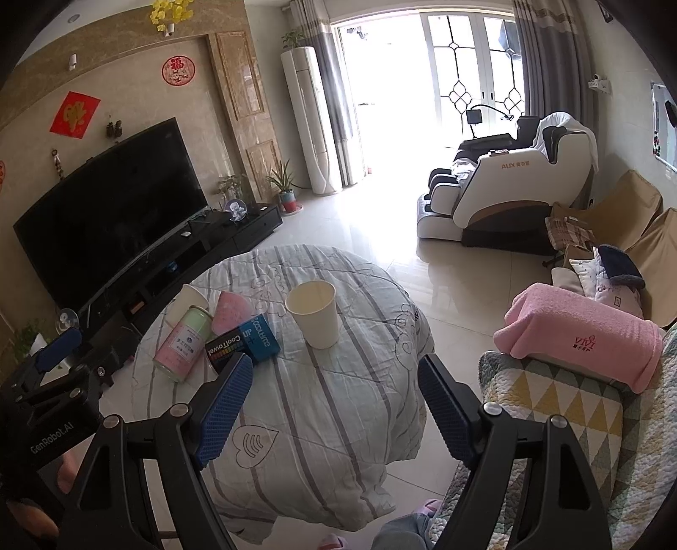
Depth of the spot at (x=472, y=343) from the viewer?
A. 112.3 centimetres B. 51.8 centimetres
A
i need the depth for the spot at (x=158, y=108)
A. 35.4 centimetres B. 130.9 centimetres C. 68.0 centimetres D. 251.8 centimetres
B
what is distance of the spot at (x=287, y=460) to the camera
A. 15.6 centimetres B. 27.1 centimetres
B
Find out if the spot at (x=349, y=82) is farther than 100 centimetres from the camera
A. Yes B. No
A
